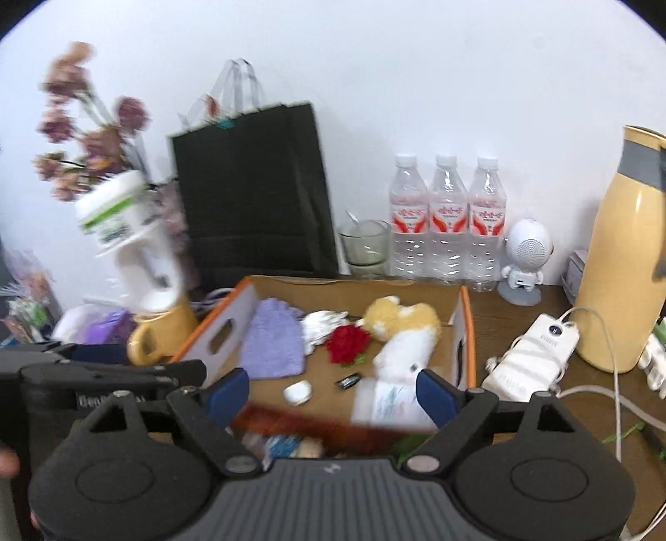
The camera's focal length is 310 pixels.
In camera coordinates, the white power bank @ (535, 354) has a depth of 30.1 cm.
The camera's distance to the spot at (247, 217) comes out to 46.7 cm.
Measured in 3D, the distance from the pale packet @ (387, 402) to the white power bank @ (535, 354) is 18.8 cm.
